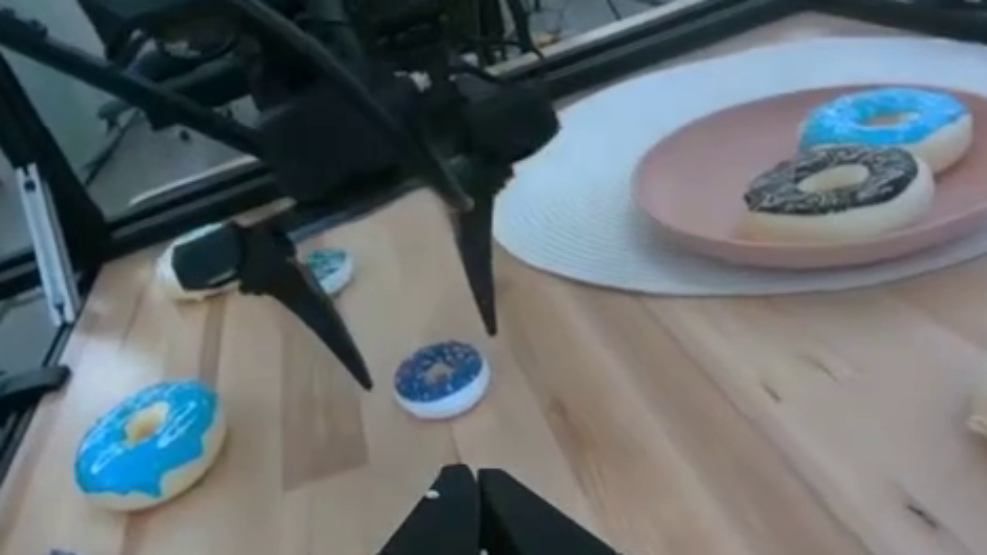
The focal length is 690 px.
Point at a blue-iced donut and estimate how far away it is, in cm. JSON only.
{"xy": [441, 378], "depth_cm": 34.8}
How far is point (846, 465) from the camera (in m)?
0.259
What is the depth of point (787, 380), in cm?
29.9
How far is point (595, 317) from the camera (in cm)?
37.5
